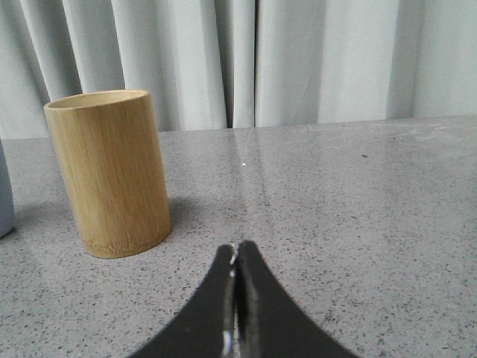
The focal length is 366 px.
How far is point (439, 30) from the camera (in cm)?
61.0
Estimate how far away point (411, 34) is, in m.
0.613
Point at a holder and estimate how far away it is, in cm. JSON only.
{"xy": [111, 172], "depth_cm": 27.9}
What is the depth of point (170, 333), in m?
0.067
